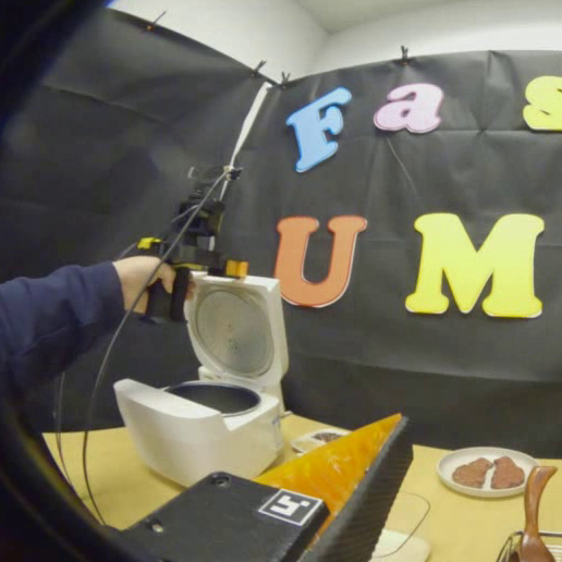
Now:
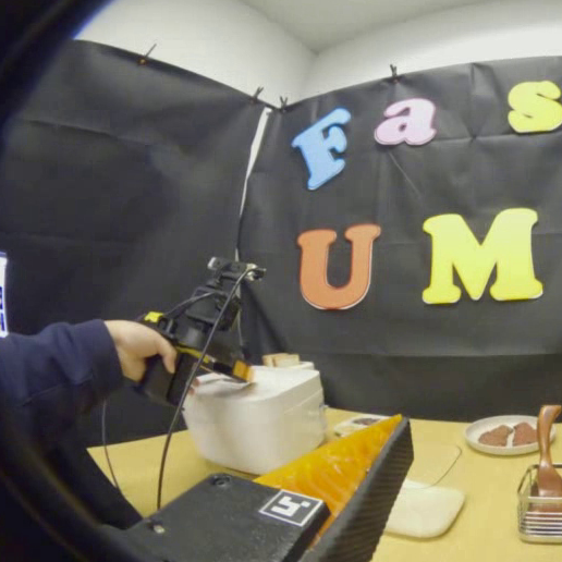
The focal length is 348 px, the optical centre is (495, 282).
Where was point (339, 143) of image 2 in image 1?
[335, 124]
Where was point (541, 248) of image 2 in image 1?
[545, 262]
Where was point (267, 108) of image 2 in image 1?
[267, 83]
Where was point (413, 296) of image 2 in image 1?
[395, 302]
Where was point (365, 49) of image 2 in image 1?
[382, 32]
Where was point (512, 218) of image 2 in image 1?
[515, 224]
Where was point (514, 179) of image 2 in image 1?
[522, 181]
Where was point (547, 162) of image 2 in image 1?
[561, 166]
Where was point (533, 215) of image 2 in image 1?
[539, 223]
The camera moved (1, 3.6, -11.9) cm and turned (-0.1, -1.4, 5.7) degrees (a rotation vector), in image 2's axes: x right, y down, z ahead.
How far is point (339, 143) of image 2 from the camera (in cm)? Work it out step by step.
Same point in image 1: (335, 124)
Lens distortion: too large to triangulate
Depth ≈ 110.4 cm
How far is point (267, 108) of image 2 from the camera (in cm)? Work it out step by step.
Same point in image 1: (267, 83)
Lens distortion: too large to triangulate
Depth ≈ 115.3 cm
